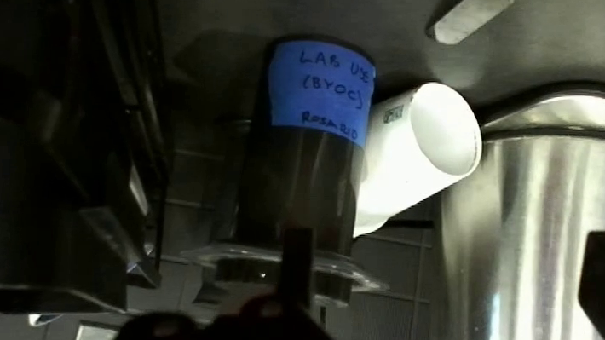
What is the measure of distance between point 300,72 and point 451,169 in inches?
3.99

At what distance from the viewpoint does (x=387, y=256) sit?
544 mm

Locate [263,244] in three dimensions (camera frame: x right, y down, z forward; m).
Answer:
(-0.017, 0.033, 0.279)

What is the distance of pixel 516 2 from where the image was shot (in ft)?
0.890

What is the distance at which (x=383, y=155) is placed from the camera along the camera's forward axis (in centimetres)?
34.3

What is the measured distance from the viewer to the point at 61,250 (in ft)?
0.564

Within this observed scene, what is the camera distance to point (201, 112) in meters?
0.449

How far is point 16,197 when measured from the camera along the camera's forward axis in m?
0.166

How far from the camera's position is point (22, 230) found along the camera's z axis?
16.5cm

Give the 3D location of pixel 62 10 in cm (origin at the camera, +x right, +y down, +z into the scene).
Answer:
(-6.9, -4.6, 18.7)

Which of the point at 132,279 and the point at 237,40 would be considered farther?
the point at 132,279

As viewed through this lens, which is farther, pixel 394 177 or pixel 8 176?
pixel 394 177

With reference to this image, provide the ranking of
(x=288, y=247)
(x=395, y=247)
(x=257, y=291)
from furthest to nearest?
(x=395, y=247)
(x=257, y=291)
(x=288, y=247)

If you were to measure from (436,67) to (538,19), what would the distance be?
0.067 metres

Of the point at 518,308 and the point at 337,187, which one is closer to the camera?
the point at 337,187

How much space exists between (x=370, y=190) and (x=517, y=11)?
128 mm

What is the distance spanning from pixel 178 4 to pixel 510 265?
229 mm

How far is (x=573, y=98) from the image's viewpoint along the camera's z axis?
323mm

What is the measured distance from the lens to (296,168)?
301 mm

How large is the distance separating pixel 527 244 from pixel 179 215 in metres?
0.296

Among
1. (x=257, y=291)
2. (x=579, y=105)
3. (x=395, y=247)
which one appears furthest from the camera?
(x=395, y=247)

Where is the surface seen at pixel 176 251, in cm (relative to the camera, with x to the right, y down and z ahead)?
(-10.5, 6.9, 52.7)

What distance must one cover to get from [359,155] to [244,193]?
0.062 meters
